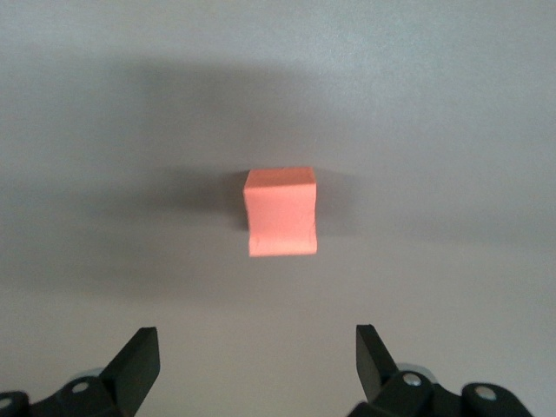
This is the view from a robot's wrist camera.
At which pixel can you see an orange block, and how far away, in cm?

(x=280, y=213), 28.3 cm

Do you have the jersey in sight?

Nope

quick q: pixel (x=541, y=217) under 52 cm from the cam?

Yep

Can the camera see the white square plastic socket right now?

Nope

